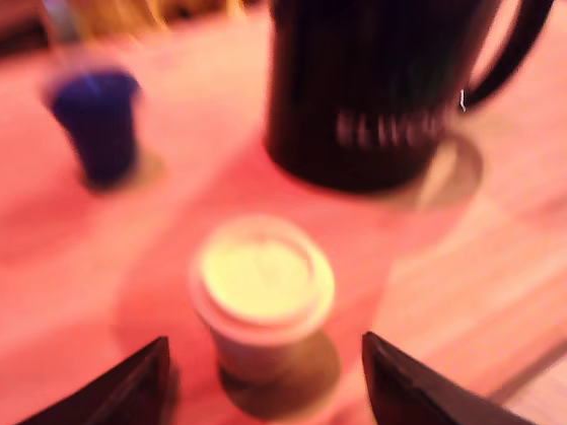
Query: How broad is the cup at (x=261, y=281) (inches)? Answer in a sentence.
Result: The cup at (x=261, y=281) is roughly 1.4 in across.
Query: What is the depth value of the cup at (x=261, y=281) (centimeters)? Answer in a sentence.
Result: Relative to the camera, the cup at (x=261, y=281) sits at a depth of 11.3 cm.
